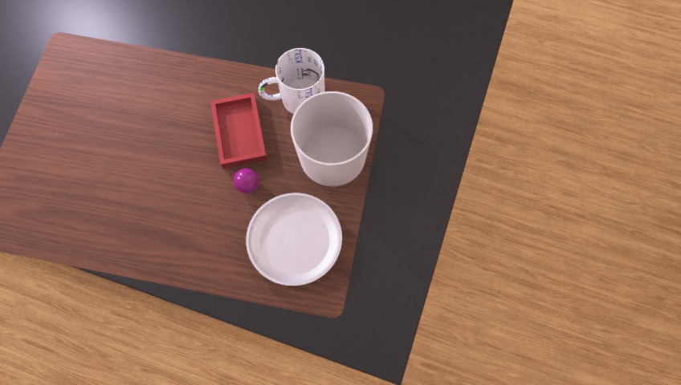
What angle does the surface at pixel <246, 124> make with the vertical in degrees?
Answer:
90
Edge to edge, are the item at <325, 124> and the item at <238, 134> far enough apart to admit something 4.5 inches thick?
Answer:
No
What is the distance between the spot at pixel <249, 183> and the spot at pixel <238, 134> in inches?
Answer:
4.5
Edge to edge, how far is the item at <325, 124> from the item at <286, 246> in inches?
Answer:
1.2
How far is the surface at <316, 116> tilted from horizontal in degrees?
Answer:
86
